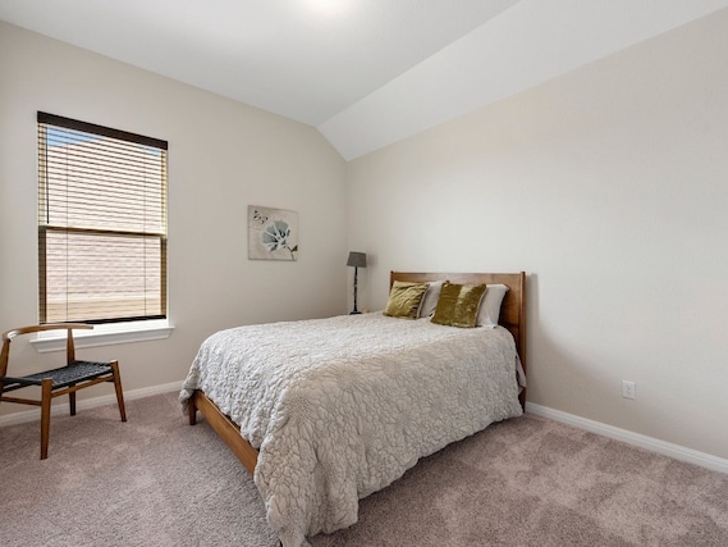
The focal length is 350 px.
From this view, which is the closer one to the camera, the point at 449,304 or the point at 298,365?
the point at 298,365

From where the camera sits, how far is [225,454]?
2106mm

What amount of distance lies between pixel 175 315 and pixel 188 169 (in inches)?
53.5

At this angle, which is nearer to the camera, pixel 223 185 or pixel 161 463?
pixel 161 463

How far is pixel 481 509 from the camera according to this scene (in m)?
1.58

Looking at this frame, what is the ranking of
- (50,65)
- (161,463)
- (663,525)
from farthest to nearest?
(50,65), (161,463), (663,525)

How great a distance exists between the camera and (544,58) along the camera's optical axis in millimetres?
2470

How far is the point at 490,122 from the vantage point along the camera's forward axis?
2970 millimetres

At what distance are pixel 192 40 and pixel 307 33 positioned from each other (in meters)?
0.90

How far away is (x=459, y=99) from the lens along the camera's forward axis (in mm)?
3073

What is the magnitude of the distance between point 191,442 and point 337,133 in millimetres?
3448

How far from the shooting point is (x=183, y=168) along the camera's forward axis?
3.26m

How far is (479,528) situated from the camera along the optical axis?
1.47m

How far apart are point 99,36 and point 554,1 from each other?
3.22m

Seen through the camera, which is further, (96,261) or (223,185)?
(223,185)

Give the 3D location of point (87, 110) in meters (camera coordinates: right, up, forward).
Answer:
(-2.19, 1.29, 2.82)

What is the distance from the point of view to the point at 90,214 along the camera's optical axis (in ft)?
9.47

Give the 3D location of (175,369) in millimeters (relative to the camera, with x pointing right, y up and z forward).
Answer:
(-1726, -885, 3244)

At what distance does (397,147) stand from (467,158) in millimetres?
987

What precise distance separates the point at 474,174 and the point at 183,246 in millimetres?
2749

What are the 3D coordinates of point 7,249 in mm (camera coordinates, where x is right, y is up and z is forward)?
(-2510, 170, 2522)

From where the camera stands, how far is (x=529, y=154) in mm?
2701

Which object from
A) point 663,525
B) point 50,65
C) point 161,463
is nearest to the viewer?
point 663,525
